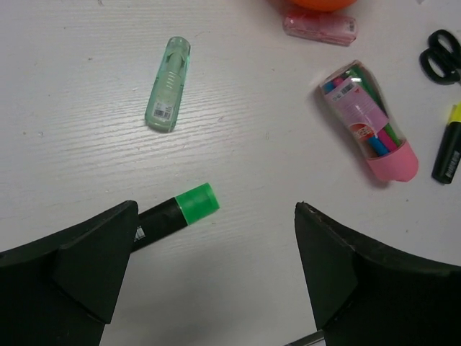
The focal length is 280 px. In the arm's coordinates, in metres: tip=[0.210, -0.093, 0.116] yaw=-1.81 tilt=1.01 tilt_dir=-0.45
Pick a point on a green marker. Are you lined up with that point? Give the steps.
Green marker: at (162, 111)
Where the gripper would land if lowered straight down: (185, 205)
Offset right in the picture ~ -0.021 m
Offset up in the picture ~ 0.079 m
Picture right, in the arm's axes = (cos(yaw), sin(yaw)) = (cos(-1.81), sin(-1.81)) = (-0.237, -0.972)
Picture up, in the arm's axes = (-sin(yaw), cos(yaw)) = (0.972, -0.237)
Move = offset right * picture right + offset up * picture up = -0.021 * (-0.237, -0.972) + 0.079 * (0.972, -0.237) = (0.082, 0.002) m
Goal = tip + move = (0.210, -0.093) + (0.082, 0.002) = (0.292, -0.091) m
Distance to move = sqrt(0.082**2 + 0.002**2) = 0.082 m
Lined up (within 0.02 m)? 0.082 >= 0.02, so no
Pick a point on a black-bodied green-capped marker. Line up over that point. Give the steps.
Black-bodied green-capped marker: at (192, 205)
Where the gripper would land if lowered straight down: (185, 205)
Offset right in the picture ~ 0.005 m
Offset up in the picture ~ -0.001 m
Picture right, in the arm's axes = (cos(yaw), sin(yaw)) = (cos(-1.81), sin(-1.81)) = (-0.237, -0.972)
Picture up, in the arm's axes = (-sin(yaw), cos(yaw)) = (0.972, -0.237)
Move = offset right * picture right + offset up * picture up = 0.005 * (-0.237, -0.972) + (-0.001) * (0.972, -0.237) = (-0.002, -0.005) m
Goal = tip + move = (0.210, -0.093) + (-0.002, -0.005) = (0.208, -0.098) m
Distance to move = sqrt((-0.002)**2 + (-0.005)**2) = 0.005 m
Already lined up (within 0.02 m)? 0.005 < 0.02, so yes
